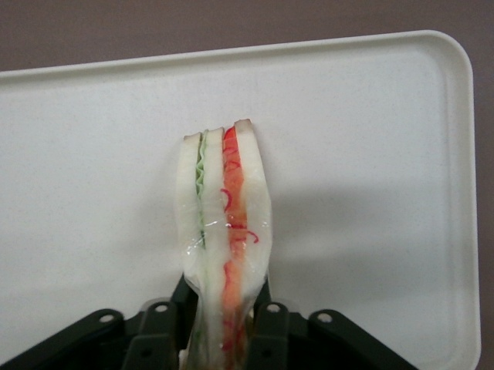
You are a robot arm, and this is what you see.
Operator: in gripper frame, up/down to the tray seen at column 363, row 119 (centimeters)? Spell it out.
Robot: Up by nine centimetres.
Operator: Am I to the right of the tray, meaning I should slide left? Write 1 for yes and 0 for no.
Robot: 0
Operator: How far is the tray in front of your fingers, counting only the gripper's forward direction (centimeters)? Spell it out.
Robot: Six centimetres.
